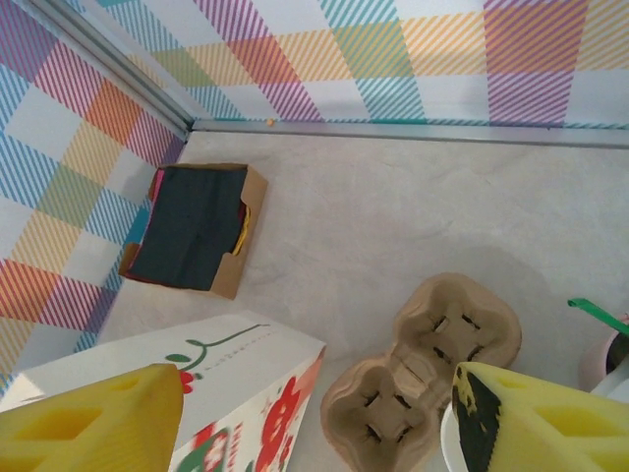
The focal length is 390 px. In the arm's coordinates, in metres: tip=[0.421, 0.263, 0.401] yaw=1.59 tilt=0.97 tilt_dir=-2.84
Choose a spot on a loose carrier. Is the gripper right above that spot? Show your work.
Loose carrier: at (433, 373)
Going straight down, the gripper lands at: (454, 415)
Offset right in the picture ≈ -0.006 m
Offset up in the picture ≈ 0.035 m
Picture right, in the arm's axes = (cos(yaw), sin(yaw)) = (cos(1.59), sin(1.59)) = (-0.019, 1.000)
Picture up, in the arm's axes = (-sin(yaw), cos(yaw)) = (-1.000, -0.019)
Move = offset right * picture right + offset up * picture up = -0.006 * (-0.019, 1.000) + 0.035 * (-1.000, -0.019) = (-0.035, -0.007) m
Target = tip + move = (0.421, 0.263) + (-0.035, -0.007) = (0.386, 0.256) m
Length of the move = sqrt((-0.035)^2 + (-0.007)^2) = 0.036 m
Lined up (within 0.02 m)? 0.036 >= 0.02, so no
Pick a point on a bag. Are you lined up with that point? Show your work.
Bag: at (247, 394)
Going straight down, the gripper lands at: (454, 415)
Offset right in the picture ≈ -0.120 m
Offset up in the picture ≈ 0.011 m
Picture right, in the arm's axes = (cos(yaw), sin(yaw)) = (cos(1.59), sin(1.59)) = (-0.019, 1.000)
Picture up, in the arm's axes = (-sin(yaw), cos(yaw)) = (-1.000, -0.019)
Move = offset right * picture right + offset up * picture up = -0.120 * (-0.019, 1.000) + 0.011 * (-1.000, -0.019) = (-0.009, -0.120) m
Target = tip + move = (0.421, 0.263) + (-0.009, -0.120) = (0.412, 0.143) m
Length of the move = sqrt((-0.009)^2 + (-0.120)^2) = 0.120 m
Lined up (within 0.02 m)? 0.120 >= 0.02, so no
